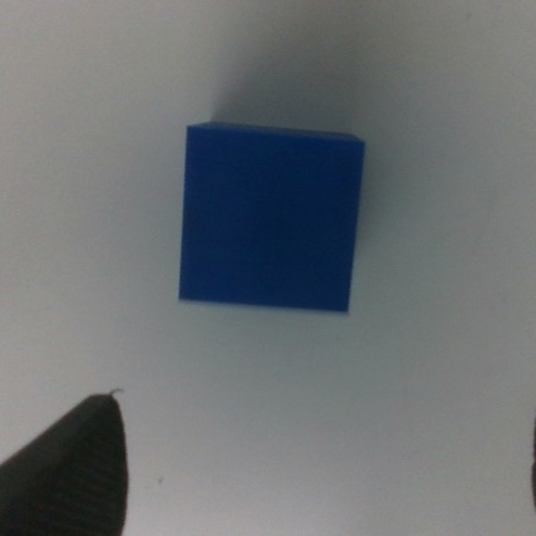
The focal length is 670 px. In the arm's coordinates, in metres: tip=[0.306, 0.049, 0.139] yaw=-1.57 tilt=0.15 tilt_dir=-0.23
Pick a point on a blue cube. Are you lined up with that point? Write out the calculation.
Blue cube: pixel (273, 177)
Where the gripper would land: (313, 311)
Offset right in the picture: about -0.009 m
Offset up in the picture: about 0.038 m
Picture right, in the arm's axes = (cos(yaw), sin(yaw)) = (cos(-1.57), sin(-1.57)) = (0.001, -1.000)
Picture up, in the arm's axes = (-sin(yaw), cos(yaw)) = (1.000, 0.001)
Move = offset right * picture right + offset up * picture up = -0.009 * (0.001, -1.000) + 0.038 * (1.000, 0.001) = (0.038, 0.009) m
Target = tip + move = (0.306, 0.049) + (0.038, 0.009) = (0.344, 0.058) m
Length of the move = sqrt(0.038^2 + 0.009^2) = 0.039 m
Lined up (within 0.02 m)? 0.039 >= 0.02, so no
